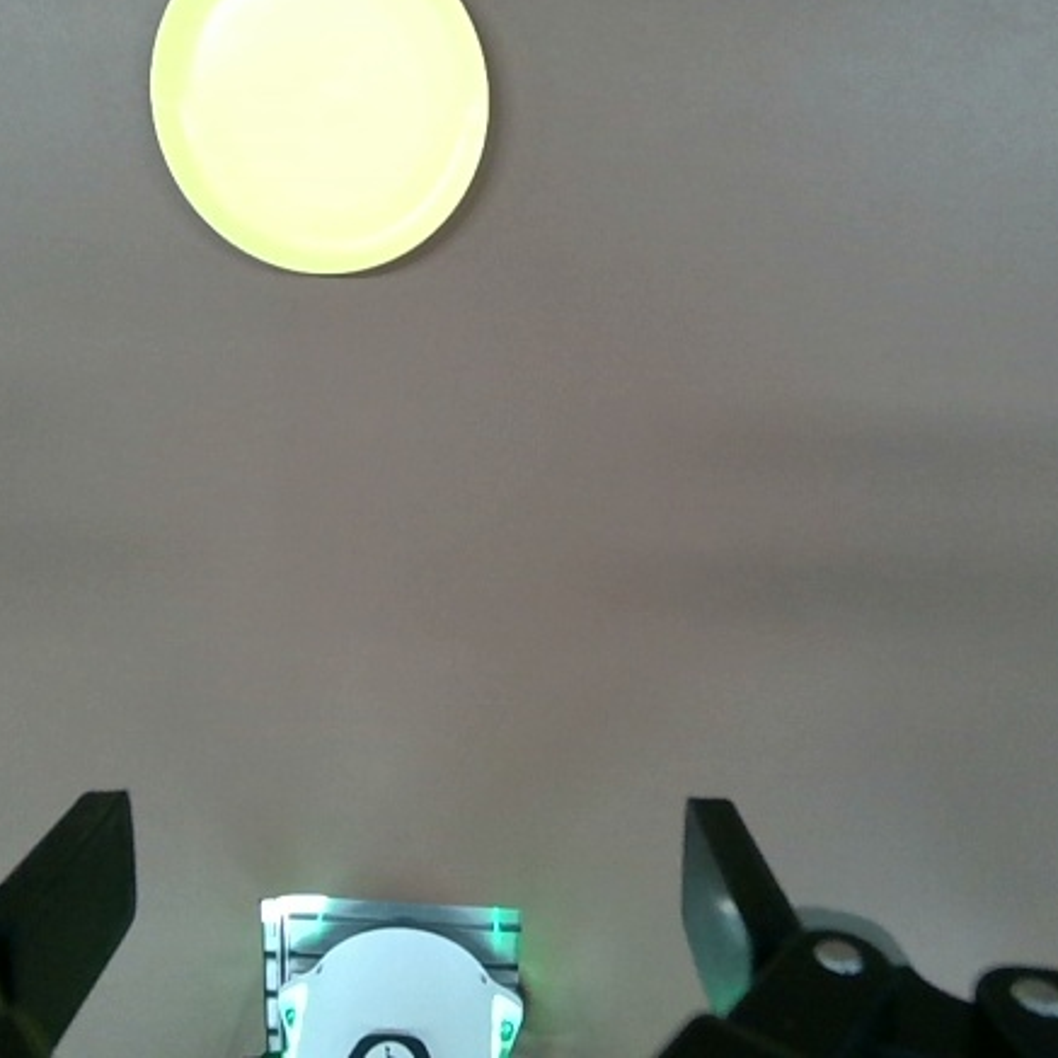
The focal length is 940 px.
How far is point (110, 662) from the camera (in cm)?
64.0
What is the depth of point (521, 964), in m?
0.717
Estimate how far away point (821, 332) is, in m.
0.563
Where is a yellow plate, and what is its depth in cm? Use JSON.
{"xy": [320, 90], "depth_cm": 52.3}
